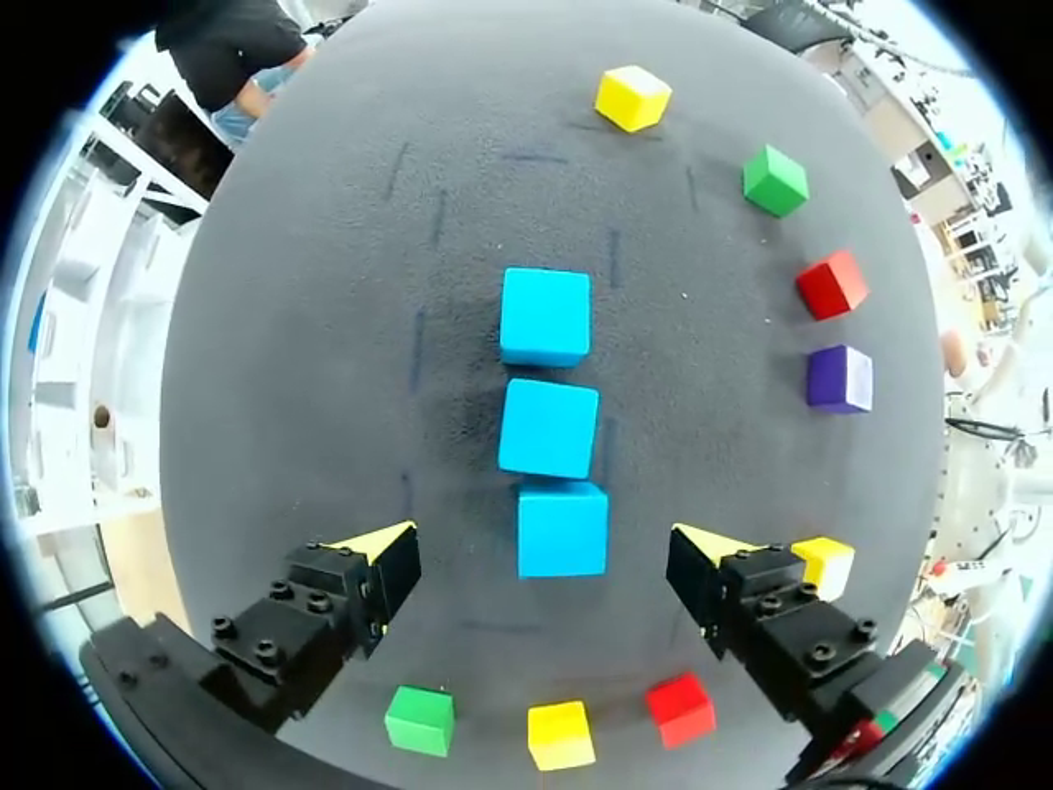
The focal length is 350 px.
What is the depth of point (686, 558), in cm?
8.6
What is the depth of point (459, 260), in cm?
14.4
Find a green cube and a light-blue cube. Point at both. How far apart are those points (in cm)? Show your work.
Green cube: at (774, 180), depth ≈ 12.9 cm
Light-blue cube: at (547, 308), depth ≈ 11.4 cm
Difference across the image ≈ 15.5 cm
Depth difference = 12.9 - 11.4 = 1.5 cm
Total distance = √(difference across the image² + depth difference²) = √(15.5² + 1.5²) = 15.6 cm
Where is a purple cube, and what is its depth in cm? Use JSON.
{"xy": [839, 371], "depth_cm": 12.6}
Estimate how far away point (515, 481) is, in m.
0.140
